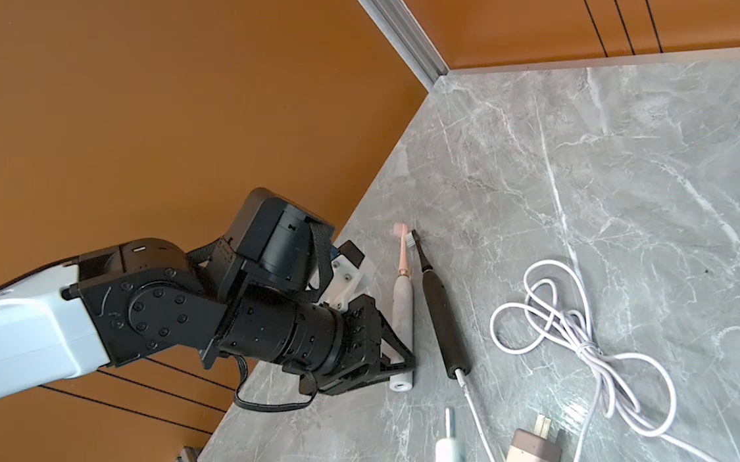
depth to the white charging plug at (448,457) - 8.8 centimetres
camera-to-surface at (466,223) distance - 54.7 centimetres
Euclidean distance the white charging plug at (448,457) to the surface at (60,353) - 29.6 centimetres
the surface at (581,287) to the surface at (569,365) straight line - 6.8 centimetres
